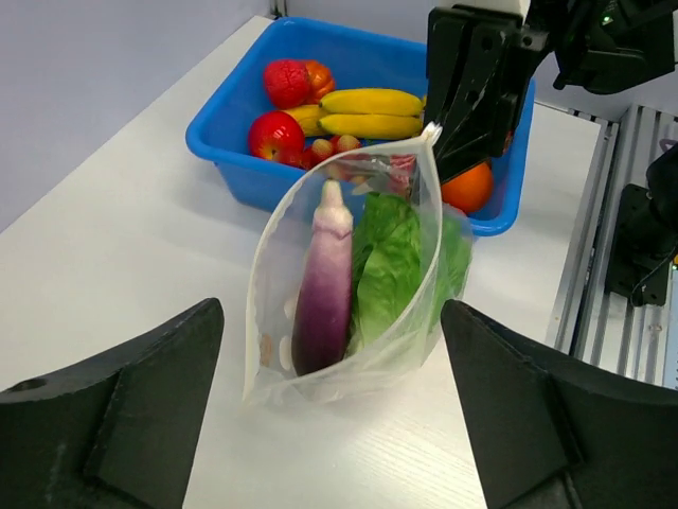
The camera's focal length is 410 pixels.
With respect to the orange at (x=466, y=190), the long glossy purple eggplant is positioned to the left in the frame.
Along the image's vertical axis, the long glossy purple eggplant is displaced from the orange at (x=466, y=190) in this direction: down.
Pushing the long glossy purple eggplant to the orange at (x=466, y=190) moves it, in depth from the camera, farther
